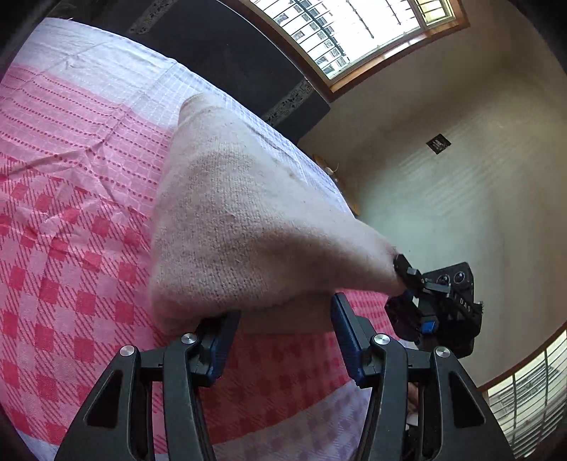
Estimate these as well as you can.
I'm trying to tell which is farther from the camera, the surface at (264, 144) or the surface at (346, 198). The surface at (346, 198)
Does the gap between the lens and the surface at (285, 248) exceed 0.05m? Return a boolean. True
What's the straight distance from the surface at (346, 198) over to the surface at (264, 144)? 1.15m
Range to the surface at (436, 214)? 1.41m
What's the distance from my viewpoint to the surface at (404, 106)? 1.52m
How far away does the surface at (390, 148) sit from the point where this was shot? 1.77m
Depth reading at the surface at (416, 108)? 1.52m
